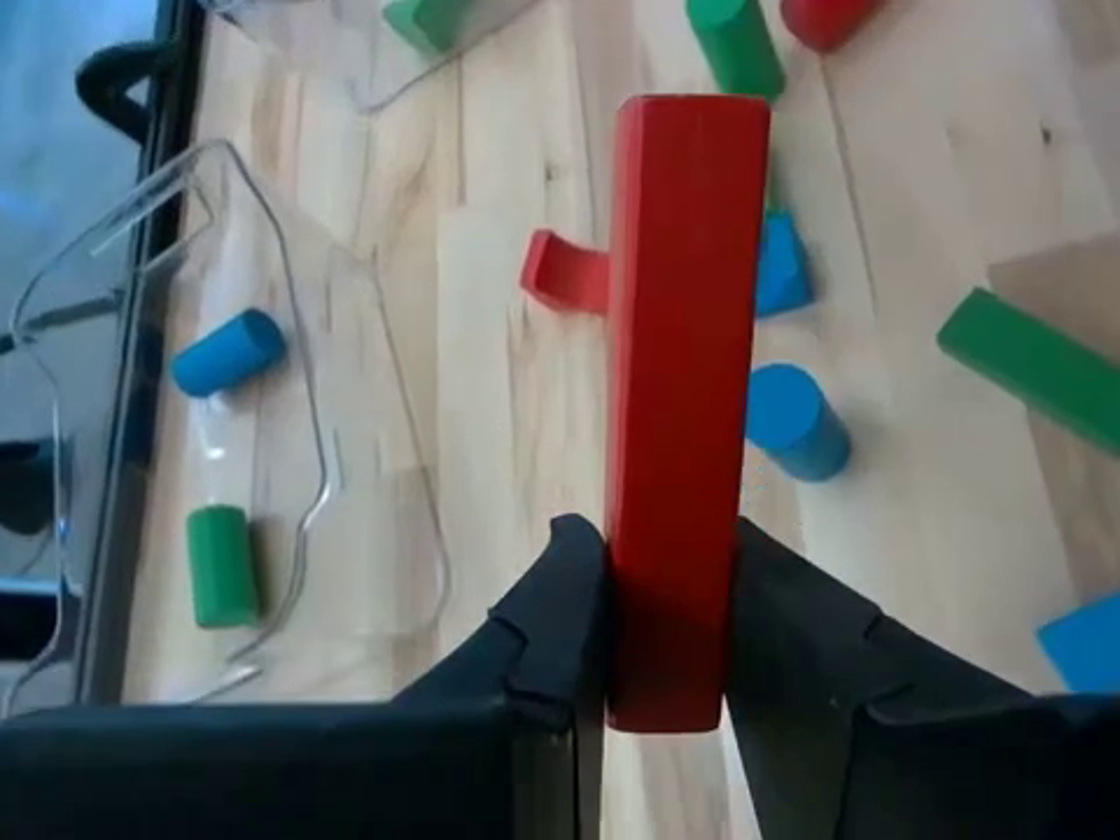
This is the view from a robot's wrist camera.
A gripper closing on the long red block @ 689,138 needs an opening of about 1.5 centimetres.
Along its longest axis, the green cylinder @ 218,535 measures 6.5 centimetres.
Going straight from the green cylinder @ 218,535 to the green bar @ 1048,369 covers 39.4 centimetres.
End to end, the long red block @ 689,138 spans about 7.4 centimetres.
